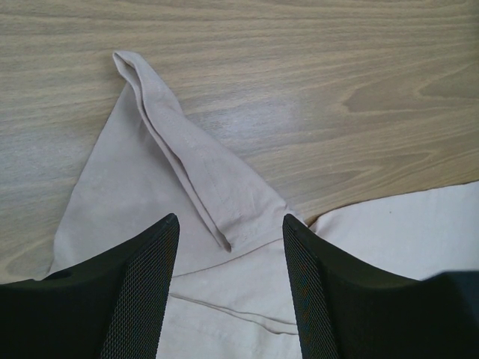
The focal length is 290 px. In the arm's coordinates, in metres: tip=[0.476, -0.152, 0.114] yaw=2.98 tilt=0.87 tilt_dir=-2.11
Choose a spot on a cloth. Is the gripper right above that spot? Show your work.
Cloth: pixel (153, 166)
Spot straight below the gripper: (186, 197)
Offset right in the picture ≈ -0.025 m
Offset up in the picture ≈ 0.024 m
Picture right, in the arm's axes = (cos(yaw), sin(yaw)) = (cos(2.98), sin(2.98)) = (-0.987, 0.161)
Picture up, in the arm's axes = (-sin(yaw), cos(yaw)) = (-0.161, -0.987)
Move = offset right · picture right + offset up · picture up = -0.025 · (-0.987, 0.161) + 0.024 · (-0.161, -0.987) = (0.021, -0.028) m
Target = tip + move = (0.476, -0.152) + (0.021, -0.028) = (0.497, -0.180) m
Length of the move = √(0.021² + (-0.028)²) = 0.035 m
Lined up (within 0.02 m)? 0.035 ≥ 0.02, so no
